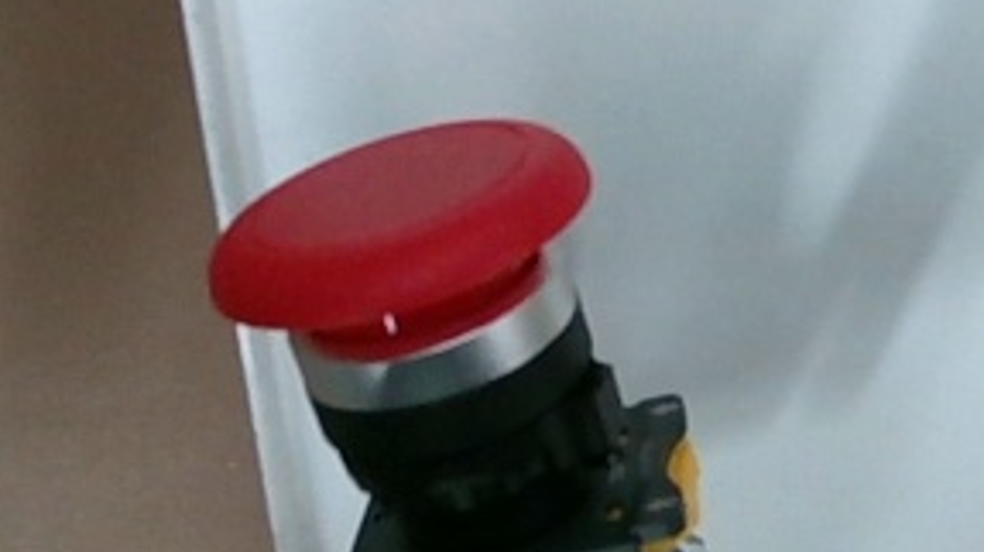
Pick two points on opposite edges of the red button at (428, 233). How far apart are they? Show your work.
True span ≈ 4.2 cm
Edge pixels: (225, 310), (588, 174)
Span in the image = √((588 - 225)² + (310 - 174)²) = 388 px
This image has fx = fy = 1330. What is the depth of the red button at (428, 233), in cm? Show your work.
Depth = focal length · true span / span in the image = 1330 · 4.2 / 388 = 14.4 cm
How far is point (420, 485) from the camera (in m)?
0.141
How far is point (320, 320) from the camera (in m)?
0.135
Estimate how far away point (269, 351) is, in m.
0.278
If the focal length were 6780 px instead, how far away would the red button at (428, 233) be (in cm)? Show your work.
Depth = focal length · true span / span in the image = 6780 · 4.2 / 388 = 73.4 cm
